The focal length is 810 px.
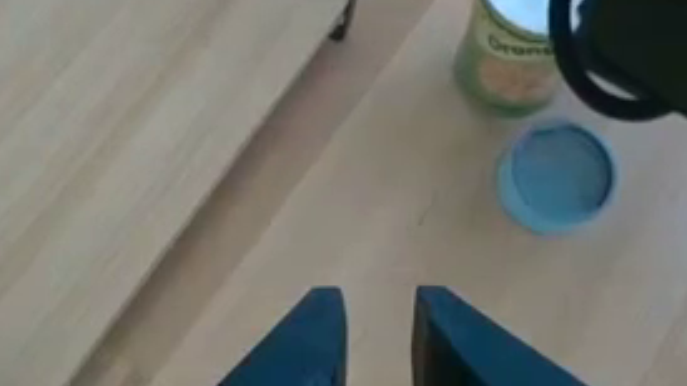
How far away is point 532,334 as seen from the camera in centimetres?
49.7

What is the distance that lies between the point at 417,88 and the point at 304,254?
13.2 cm

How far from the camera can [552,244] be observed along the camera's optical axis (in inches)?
20.19

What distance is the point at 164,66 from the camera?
1.521 feet

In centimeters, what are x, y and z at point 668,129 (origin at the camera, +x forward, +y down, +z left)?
(54.3, -4.2, -21.2)

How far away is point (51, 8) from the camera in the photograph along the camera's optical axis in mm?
464

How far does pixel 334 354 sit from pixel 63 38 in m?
0.422

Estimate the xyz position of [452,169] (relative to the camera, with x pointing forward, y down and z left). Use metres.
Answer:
(0.518, -0.015, -0.068)

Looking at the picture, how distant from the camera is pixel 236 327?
1.557ft

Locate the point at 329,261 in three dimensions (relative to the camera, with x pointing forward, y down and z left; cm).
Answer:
(49.2, 4.1, 0.9)

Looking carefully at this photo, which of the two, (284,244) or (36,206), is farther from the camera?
(284,244)

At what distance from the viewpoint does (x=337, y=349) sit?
8.6 cm

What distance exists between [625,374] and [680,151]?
5.96 inches

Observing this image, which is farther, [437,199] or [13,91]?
[437,199]

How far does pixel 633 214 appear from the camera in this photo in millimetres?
525

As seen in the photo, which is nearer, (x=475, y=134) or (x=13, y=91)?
(x=13, y=91)

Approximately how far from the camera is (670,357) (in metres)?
0.504

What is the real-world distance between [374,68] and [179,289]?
0.617 feet

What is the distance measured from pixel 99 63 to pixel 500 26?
0.226m

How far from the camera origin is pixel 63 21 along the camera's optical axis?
462 millimetres

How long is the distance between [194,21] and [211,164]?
8.9cm
